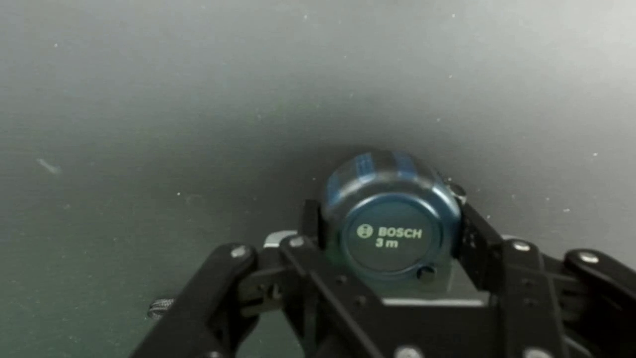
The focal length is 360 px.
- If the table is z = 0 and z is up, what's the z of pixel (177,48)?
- Its height is 0.000 meters.
